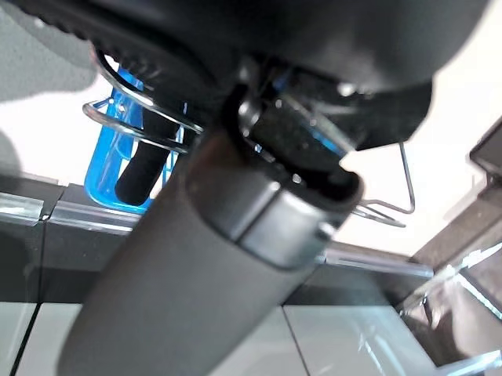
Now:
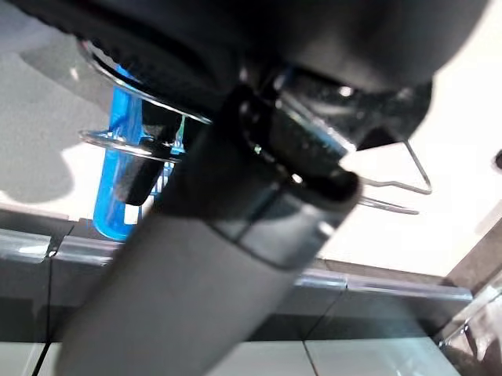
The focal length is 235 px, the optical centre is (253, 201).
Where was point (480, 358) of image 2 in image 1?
[434, 326]
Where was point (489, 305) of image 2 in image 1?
[447, 281]
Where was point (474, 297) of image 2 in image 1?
[435, 274]
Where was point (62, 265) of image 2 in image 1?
[55, 229]
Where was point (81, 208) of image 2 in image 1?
[71, 173]
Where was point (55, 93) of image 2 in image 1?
[46, 50]
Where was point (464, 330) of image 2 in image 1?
[423, 302]
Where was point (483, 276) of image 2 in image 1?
[445, 256]
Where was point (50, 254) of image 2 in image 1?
[44, 217]
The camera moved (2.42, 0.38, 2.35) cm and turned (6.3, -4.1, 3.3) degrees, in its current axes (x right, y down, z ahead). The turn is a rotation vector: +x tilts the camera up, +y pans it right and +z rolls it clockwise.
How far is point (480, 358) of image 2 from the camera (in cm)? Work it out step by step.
Match in image 1: (434, 326)
Lens distortion: too large to triangulate
Depth by eye ≈ 115.9 cm
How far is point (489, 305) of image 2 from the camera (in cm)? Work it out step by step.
Match in image 1: (447, 281)
Lens distortion: small
With the camera's turn undone = (447, 281) rotated by (-6.3, 4.1, -3.3) degrees = (493, 304)
Shift in x = 493 − 489 = 4 px, too small to triangulate
Depth by eye ≈ 118.8 cm
